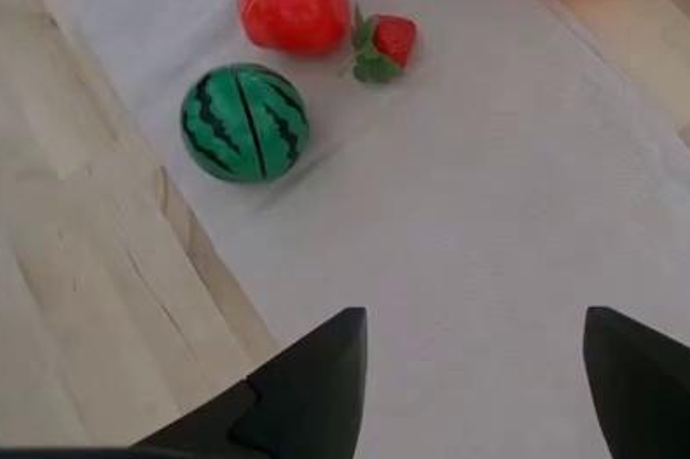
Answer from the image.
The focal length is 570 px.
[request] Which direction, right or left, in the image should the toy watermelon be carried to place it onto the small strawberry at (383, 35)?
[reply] Right
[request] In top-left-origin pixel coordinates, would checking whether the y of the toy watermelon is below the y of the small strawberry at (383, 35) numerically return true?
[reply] No
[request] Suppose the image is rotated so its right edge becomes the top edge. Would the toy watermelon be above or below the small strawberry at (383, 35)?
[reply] Below
